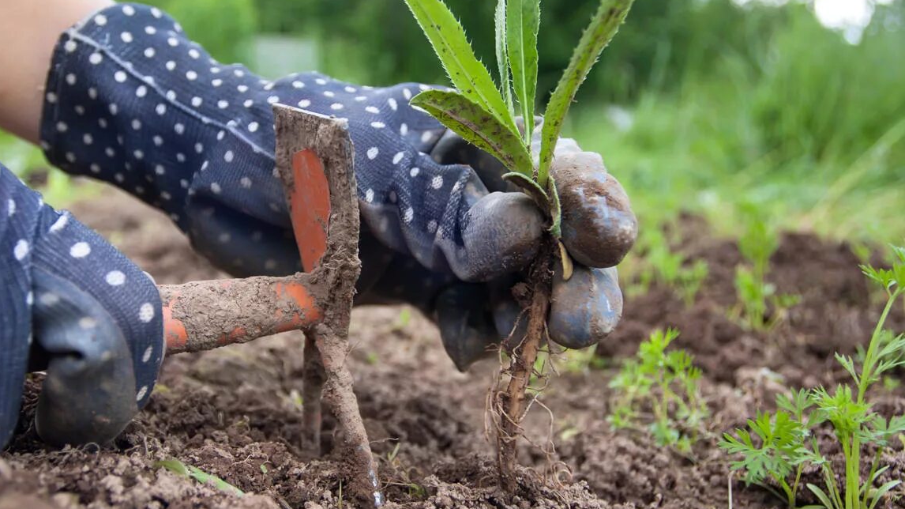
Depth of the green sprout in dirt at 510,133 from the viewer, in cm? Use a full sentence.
From where the picture was taken, the green sprout in dirt at 510,133 is about 27 centimeters away.
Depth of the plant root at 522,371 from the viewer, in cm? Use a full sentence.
From where the picture was taken, the plant root at 522,371 is about 29 centimeters away.
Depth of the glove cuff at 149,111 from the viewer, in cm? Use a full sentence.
From where the picture was taken, the glove cuff at 149,111 is about 34 centimeters away.
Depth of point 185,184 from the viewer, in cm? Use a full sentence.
From where the picture was taken, point 185,184 is about 35 centimeters away.
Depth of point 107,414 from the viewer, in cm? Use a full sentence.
From where the picture was taken, point 107,414 is about 25 centimeters away.
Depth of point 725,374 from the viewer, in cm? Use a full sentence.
From where the picture was taken, point 725,374 is about 40 centimeters away.
